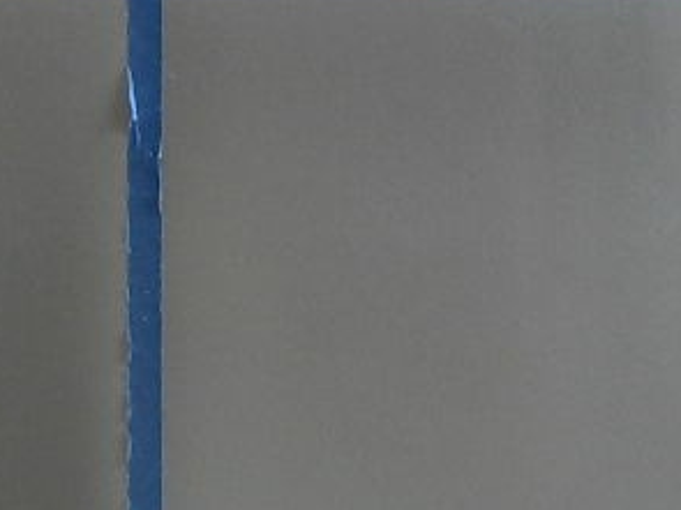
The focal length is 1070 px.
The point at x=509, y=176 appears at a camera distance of 310 millimetres.
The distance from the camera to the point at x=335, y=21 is 306 millimetres.
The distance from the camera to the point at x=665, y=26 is 310 millimetres.
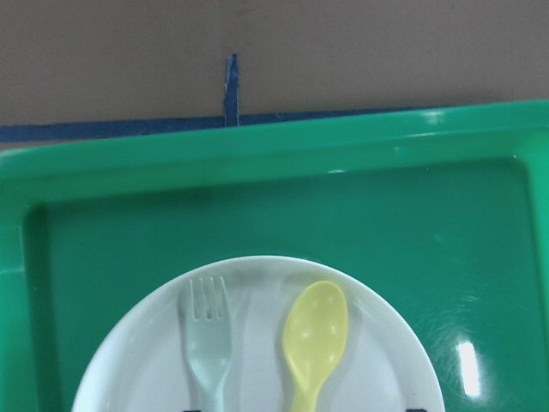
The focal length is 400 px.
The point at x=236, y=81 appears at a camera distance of 224 millimetres.
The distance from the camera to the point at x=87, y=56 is 221 millimetres.
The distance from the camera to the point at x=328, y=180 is 225 millimetres.
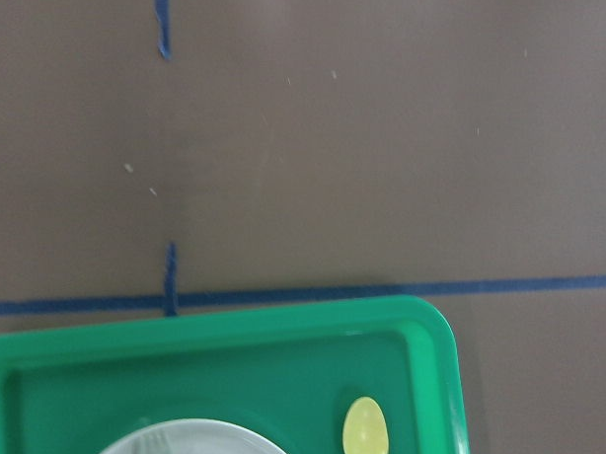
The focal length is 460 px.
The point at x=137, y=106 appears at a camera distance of 348 millimetres.
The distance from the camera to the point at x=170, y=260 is 340 millimetres.
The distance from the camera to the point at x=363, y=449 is 331 millimetres.
